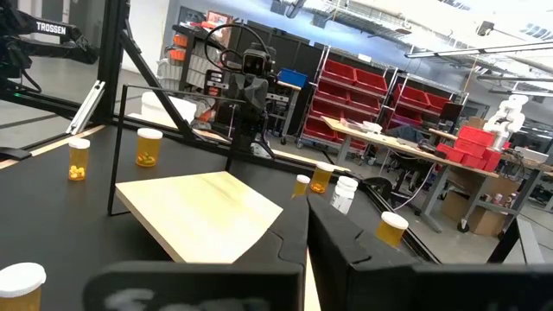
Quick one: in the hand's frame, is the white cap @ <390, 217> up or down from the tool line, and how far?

Go 217 millimetres down.

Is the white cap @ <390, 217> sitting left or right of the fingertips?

Right, as far as I can tell.

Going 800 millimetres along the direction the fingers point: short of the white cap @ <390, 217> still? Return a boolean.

False

